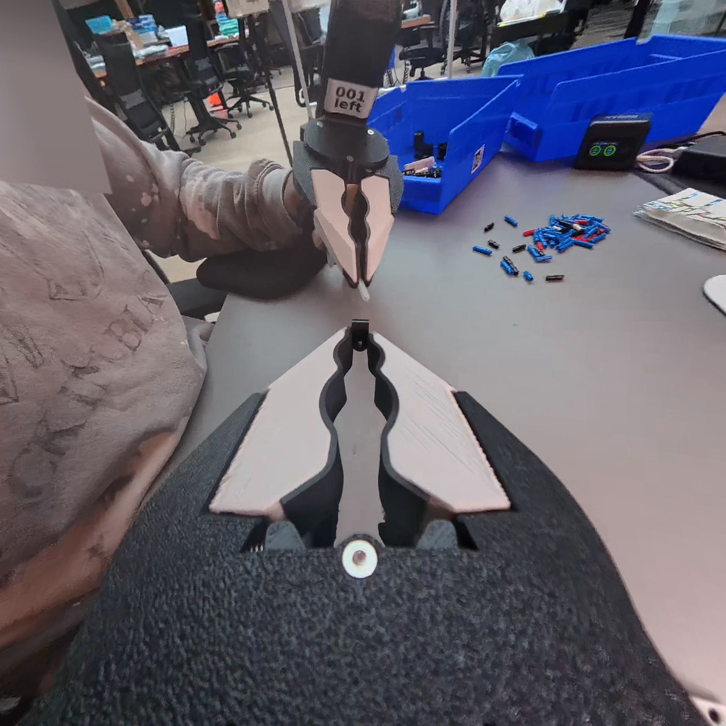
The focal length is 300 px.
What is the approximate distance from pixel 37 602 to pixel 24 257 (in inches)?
9.10

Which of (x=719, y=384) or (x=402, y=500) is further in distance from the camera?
(x=719, y=384)

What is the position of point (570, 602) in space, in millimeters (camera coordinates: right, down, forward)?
(34, 39, 50)

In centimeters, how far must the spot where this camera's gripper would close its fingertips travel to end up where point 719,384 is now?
27.2

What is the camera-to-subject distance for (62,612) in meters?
0.213

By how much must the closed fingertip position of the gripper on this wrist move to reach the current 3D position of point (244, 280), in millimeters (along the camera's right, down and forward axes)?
(-146, -88, 224)

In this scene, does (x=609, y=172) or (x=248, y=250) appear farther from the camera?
(x=609, y=172)

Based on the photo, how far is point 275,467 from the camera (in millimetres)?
72

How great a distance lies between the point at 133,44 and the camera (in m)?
3.313

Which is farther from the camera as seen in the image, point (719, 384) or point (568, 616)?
point (719, 384)

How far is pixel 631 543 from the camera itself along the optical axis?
0.172 metres

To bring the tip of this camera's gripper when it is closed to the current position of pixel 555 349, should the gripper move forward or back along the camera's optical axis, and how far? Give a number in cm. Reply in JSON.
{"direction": "forward", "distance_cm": 11.1}

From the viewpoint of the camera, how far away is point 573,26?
2.663 metres

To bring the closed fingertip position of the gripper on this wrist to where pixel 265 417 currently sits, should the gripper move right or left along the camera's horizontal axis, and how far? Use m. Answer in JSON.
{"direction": "left", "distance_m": 0.027}

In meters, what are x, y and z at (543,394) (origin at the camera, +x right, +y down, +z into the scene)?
(0.141, 0.025, 0.238)

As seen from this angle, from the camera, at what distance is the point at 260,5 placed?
5.478 ft

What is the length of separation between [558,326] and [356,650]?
30.8cm

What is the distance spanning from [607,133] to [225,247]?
558mm

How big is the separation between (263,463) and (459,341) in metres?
0.245

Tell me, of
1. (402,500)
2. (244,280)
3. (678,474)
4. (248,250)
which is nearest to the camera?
(402,500)

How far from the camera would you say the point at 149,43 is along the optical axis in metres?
3.421

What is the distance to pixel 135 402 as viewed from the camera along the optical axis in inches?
9.47

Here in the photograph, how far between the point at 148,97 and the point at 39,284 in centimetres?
381.8

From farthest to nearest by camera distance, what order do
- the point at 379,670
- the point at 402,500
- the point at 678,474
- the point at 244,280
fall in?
the point at 244,280 → the point at 678,474 → the point at 402,500 → the point at 379,670

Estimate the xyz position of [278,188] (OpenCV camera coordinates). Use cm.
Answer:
(-9.8, -20.1, 35.2)

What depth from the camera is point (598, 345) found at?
0.260 meters

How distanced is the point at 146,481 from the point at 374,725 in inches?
10.24
